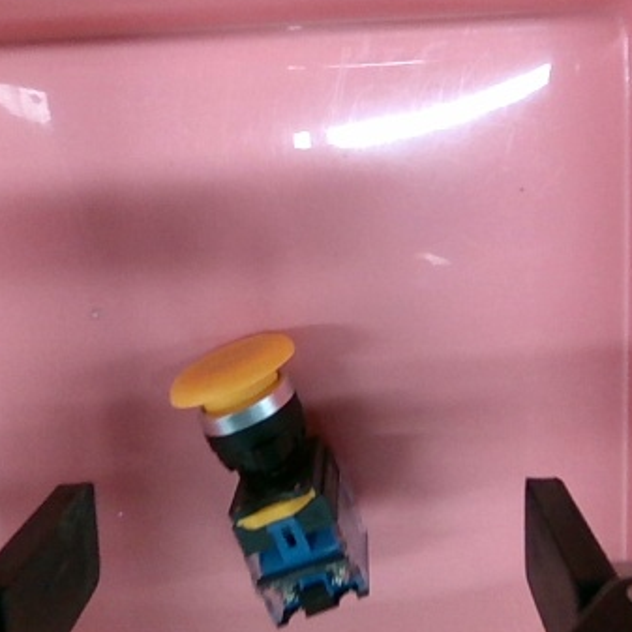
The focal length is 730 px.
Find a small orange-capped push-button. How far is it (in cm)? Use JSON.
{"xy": [235, 376], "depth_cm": 20.3}
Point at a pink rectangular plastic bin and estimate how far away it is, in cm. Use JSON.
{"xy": [527, 137], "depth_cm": 22.7}
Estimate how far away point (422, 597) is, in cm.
25.1
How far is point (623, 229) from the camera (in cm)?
22.9
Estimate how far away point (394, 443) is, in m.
0.24
